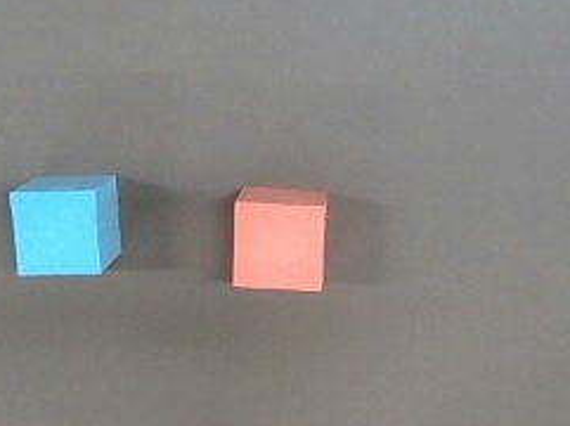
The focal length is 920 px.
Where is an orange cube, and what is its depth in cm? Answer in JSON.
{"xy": [280, 223], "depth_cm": 61.7}
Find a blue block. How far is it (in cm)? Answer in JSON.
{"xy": [65, 218], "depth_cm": 61.6}
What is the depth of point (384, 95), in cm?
65.7
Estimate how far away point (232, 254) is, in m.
0.683
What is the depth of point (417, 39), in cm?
64.8
